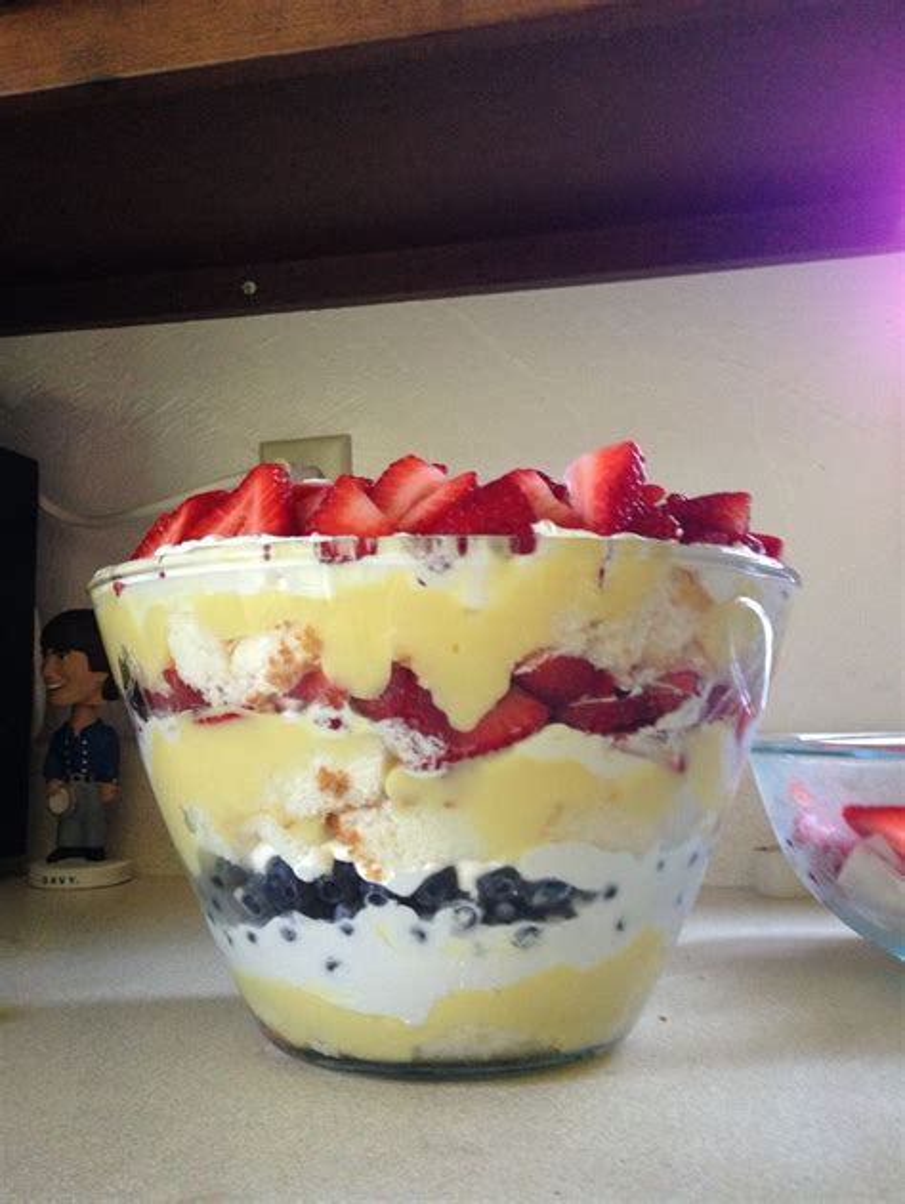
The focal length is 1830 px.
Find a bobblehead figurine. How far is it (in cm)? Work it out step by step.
Position in the image: (79, 756)
Opposite edges: (75, 611), (83, 886)
Size in the image = sqrt((83 - 75)**2 + (886 - 611)**2) = 275 px
Actual size ~ 18.7 cm
Distance from the camera = focal length * actual size / size in the image = 1830 * 18.7 / 275 = 124.4 cm
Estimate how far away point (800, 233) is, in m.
1.191
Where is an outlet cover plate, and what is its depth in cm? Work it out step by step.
Position in the image: (312, 453)
Opposite edges: (260, 449), (350, 456)
Size in the image = sqrt((350 - 260)**2 + (456 - 449)**2) = 90 px
Actual size ~ 6.2 cm
Distance from the camera = focal length * actual size / size in the image = 1830 * 6.2 / 90 = 126.1 cm
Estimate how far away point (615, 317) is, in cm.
122.8
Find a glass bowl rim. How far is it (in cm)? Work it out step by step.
Position in the image: (398, 542)
Opposite edges: (88, 582), (793, 571)
Size in the image = sqrt((793 - 88)**2 + (582 - 571)**2) = 705 px
Actual size ~ 29.5 cm
Distance from the camera = focal length * actual size / size in the image = 1830 * 29.5 / 705 = 76.6 cm
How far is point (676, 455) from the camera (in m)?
1.211
